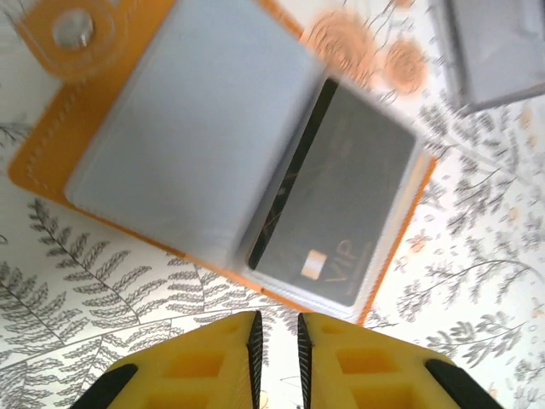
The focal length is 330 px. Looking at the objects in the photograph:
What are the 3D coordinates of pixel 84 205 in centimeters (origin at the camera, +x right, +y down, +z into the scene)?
(-5.8, 0.0, 10.0)

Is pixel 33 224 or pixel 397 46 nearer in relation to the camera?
pixel 33 224

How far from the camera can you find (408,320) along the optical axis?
7.58 inches

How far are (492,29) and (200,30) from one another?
0.519 feet

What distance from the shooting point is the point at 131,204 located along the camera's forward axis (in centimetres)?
10.6

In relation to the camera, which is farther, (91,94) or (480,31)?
(480,31)

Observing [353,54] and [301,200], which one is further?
[353,54]

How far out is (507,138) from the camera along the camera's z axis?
0.731ft

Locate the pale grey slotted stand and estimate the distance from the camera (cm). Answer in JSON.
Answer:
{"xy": [498, 47], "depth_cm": 17.6}

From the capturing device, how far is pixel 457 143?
20.0 centimetres

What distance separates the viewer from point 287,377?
0.518 feet

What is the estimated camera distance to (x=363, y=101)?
14.6cm

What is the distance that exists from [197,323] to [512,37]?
8.30 inches

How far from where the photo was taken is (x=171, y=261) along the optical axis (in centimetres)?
12.9

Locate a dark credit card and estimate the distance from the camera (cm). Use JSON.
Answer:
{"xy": [341, 204], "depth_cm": 14.2}

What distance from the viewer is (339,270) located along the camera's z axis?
0.144m

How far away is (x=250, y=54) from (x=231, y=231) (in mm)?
67

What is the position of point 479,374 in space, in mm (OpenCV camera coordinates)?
(144, 119, 231)
